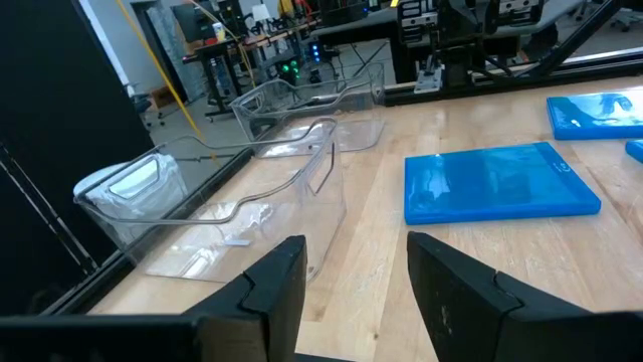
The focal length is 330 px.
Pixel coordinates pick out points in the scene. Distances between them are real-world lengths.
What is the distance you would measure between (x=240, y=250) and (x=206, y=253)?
0.045 metres

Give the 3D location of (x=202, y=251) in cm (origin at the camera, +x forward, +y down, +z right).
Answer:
(39.0, 8.1, -14.6)

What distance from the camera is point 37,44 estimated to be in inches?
65.91

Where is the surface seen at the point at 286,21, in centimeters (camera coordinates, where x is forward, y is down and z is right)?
(497.1, -249.9, -57.2)

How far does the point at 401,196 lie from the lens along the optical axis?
390 millimetres

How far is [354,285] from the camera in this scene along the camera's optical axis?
287 millimetres

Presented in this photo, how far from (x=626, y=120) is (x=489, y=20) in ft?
0.693

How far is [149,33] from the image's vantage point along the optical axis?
5.084 metres

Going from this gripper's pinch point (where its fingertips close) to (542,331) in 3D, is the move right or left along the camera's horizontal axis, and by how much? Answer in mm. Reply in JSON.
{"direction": "right", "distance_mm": 23}

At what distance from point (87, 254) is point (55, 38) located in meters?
1.219

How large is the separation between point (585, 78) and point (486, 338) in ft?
2.249

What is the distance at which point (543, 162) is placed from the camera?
1.173 feet

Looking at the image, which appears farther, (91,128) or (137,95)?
(137,95)

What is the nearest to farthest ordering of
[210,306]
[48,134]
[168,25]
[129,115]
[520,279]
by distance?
[210,306] → [520,279] → [48,134] → [129,115] → [168,25]

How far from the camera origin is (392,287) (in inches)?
10.80

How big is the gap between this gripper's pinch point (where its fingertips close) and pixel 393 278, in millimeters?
191

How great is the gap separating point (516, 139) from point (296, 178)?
1.108 ft

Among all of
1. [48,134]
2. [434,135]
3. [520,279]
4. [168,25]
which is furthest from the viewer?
[168,25]

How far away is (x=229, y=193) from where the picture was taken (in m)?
0.515

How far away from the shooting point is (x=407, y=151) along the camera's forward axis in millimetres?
493

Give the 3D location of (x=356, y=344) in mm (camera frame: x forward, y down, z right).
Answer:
(237, 117, 23)

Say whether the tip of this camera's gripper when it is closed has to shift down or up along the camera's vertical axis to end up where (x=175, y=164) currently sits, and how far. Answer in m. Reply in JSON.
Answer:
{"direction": "up", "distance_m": 0.048}

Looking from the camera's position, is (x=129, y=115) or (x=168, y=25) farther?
(x=168, y=25)

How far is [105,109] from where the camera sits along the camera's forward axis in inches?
81.05

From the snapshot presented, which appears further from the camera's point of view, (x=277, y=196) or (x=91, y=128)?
(x=91, y=128)

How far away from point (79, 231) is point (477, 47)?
2.151 m

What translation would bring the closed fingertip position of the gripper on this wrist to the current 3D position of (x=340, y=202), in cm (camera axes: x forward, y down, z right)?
(27.5, 0.2, 0.9)
